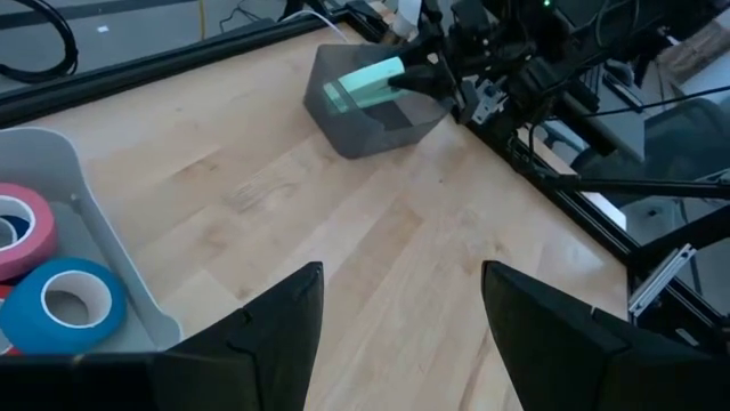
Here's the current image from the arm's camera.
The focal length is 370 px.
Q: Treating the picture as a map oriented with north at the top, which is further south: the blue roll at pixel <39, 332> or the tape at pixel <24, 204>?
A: the blue roll
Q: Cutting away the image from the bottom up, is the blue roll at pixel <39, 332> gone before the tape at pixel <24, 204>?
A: yes
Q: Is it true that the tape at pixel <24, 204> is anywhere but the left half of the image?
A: no
